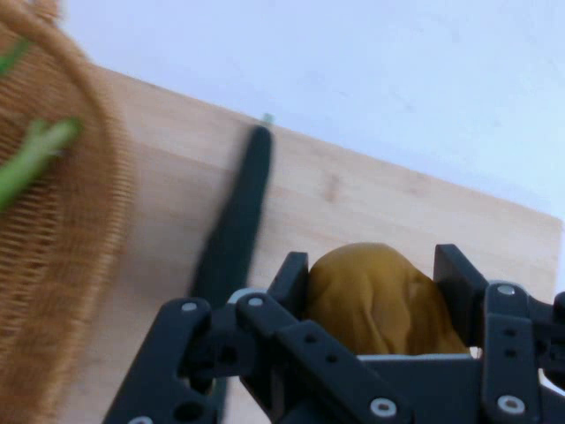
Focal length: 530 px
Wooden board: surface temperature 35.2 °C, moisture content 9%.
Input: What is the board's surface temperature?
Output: 35.2 °C
Input: For the point at <173, 142> and the yellow-orange pepper at <380, 299>, which is farther from the camera?
Output: point at <173, 142>
Input: The point at <286, 41> is how far from the camera in cm? Digits only.
Output: 41.5
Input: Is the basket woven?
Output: Yes, the basket is woven.
Input: Tell me the depth offset from the point at <156, 397> to the point at <133, 84>. In cm, please. Digits only.
Output: 27.4
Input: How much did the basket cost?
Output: Can't tell from the photo.
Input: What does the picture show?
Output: A black gripper holds a rounded yellow-orange object over a light wooden surface, with a long dark object and a woven basket holding something green nearby.
